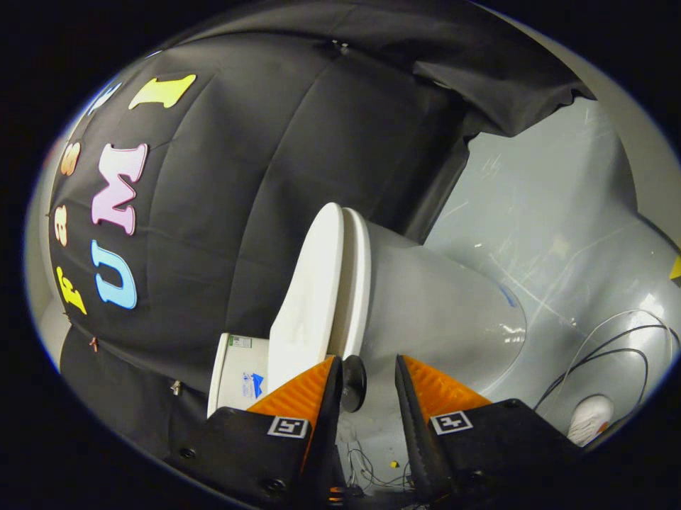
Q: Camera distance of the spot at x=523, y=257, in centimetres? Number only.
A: 51.5
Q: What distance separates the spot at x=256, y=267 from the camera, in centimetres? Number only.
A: 84.1
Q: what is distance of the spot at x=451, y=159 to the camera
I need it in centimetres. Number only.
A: 95.8
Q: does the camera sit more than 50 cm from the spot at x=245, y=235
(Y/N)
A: Y
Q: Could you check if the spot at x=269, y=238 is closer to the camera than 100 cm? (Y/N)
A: Y
